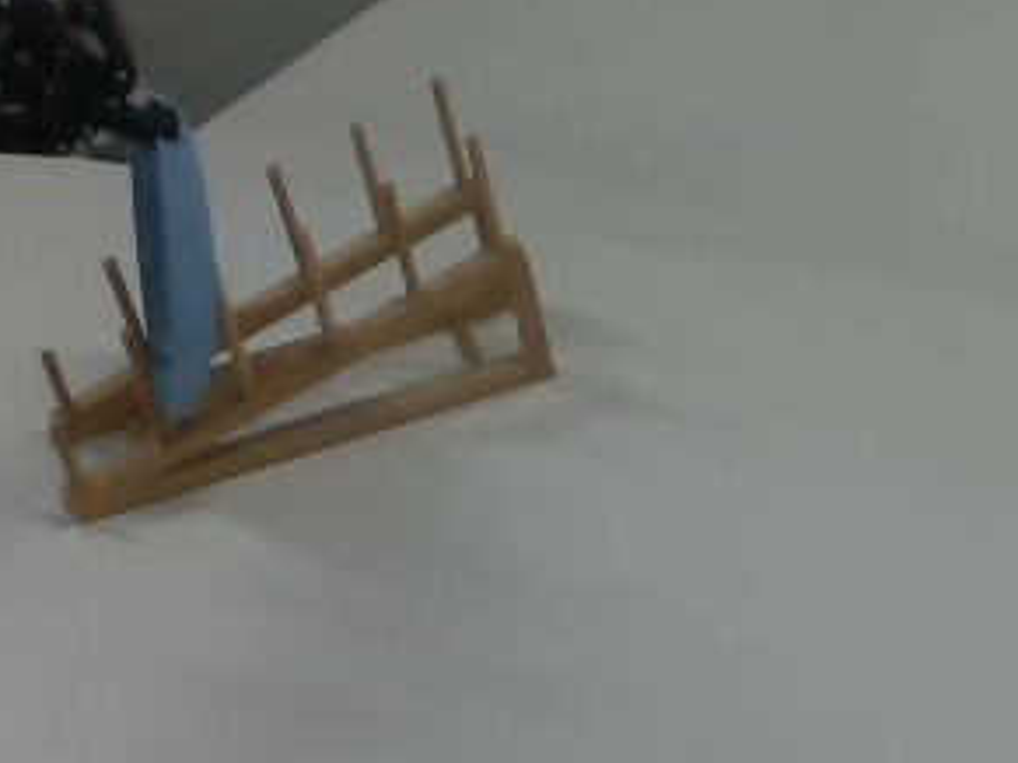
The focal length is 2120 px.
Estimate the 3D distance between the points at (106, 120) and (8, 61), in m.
0.07
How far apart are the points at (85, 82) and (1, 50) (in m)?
0.05
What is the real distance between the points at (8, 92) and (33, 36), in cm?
3.6
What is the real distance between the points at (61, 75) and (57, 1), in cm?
4.2
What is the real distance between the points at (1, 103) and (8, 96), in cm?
1.5
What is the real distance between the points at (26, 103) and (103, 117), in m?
0.05
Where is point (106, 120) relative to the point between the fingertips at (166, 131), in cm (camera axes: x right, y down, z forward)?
-2.6, -0.3, -2.7
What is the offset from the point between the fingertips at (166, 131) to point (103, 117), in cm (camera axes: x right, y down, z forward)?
-2.7, -0.5, -2.8
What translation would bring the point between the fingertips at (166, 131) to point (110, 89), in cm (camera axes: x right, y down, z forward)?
-1.7, -1.8, -4.6
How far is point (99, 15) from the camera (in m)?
1.15
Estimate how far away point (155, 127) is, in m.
1.21
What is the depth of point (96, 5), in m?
1.14
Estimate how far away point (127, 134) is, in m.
1.21
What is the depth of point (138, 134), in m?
1.21
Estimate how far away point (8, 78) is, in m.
1.16
